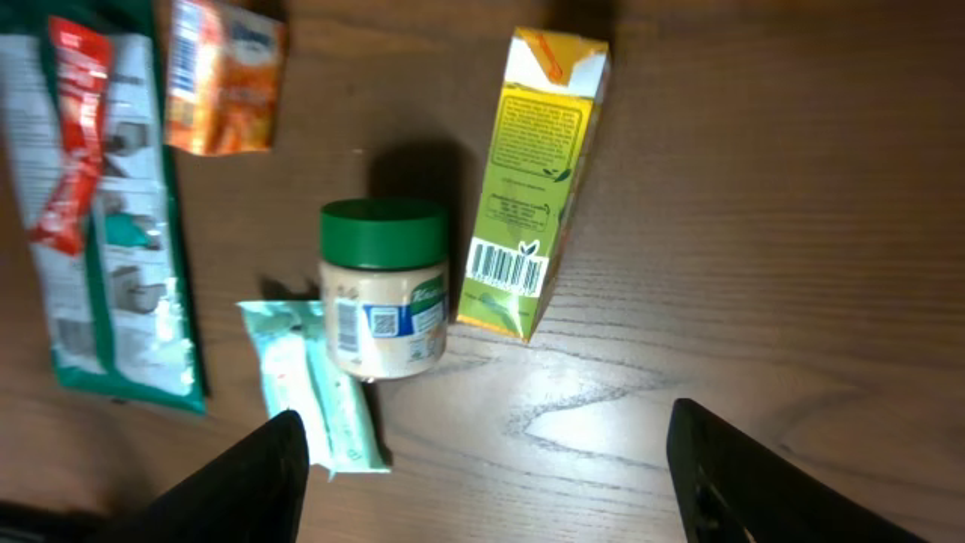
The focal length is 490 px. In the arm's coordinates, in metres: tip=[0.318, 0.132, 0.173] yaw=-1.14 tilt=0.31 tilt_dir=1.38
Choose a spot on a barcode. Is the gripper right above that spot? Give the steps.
Barcode: at (510, 270)
Where the gripper would land: (557, 270)
Error right in the image ≈ -0.018 m
Error up in the image ≈ 0.003 m
Image right, in the arm's axes = (cos(yaw), sin(yaw)) = (cos(-1.14), sin(-1.14)) = (0.418, -0.909)
Image up, in the arm's axes = (-sin(yaw), cos(yaw)) = (0.909, 0.418)
Move = error right × image right + error up × image up = -0.018 × (0.418, -0.909) + 0.003 × (0.909, 0.418) = (-0.005, 0.018) m
Target = tip + move = (0.318, 0.132) + (-0.005, 0.018) = (0.313, 0.150) m
Length of the move = √((-0.005)² + 0.018²) = 0.019 m
Lined up (within 0.02 m)? 0.019 < 0.02, so yes
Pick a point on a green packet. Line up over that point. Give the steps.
Green packet: at (306, 385)
Where the gripper would land: (557, 270)
Error right in the image ≈ -0.154 m
Error up in the image ≈ -0.091 m
Image right, in the arm's axes = (cos(yaw), sin(yaw)) = (cos(-1.14), sin(-1.14)) = (0.418, -0.909)
Image up, in the arm's axes = (-sin(yaw), cos(yaw)) = (0.909, 0.418)
Move = error right × image right + error up × image up = -0.154 × (0.418, -0.909) + (-0.091) × (0.909, 0.418) = (-0.147, 0.102) m
Target = tip + move = (0.318, 0.132) + (-0.147, 0.102) = (0.171, 0.234) m
Length of the move = √((-0.147)² + 0.102²) = 0.179 m
Already lined up (within 0.02 m)? 0.179 ≥ 0.02, so no
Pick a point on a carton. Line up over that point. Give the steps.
Carton: at (558, 65)
Where the gripper would land: (557, 270)
Error right in the image ≈ -0.002 m
Error up in the image ≈ 0.088 m
Image right, in the arm's axes = (cos(yaw), sin(yaw)) = (cos(-1.14), sin(-1.14)) = (0.418, -0.909)
Image up, in the arm's axes = (-sin(yaw), cos(yaw)) = (0.909, 0.418)
Move = error right × image right + error up × image up = -0.002 × (0.418, -0.909) + 0.088 × (0.909, 0.418) = (0.079, 0.039) m
Target = tip + move = (0.318, 0.132) + (0.079, 0.039) = (0.397, 0.171) m
Length of the move = √(0.079² + 0.039²) = 0.088 m
Already lined up (within 0.02 m)? 0.088 ≥ 0.02, so no
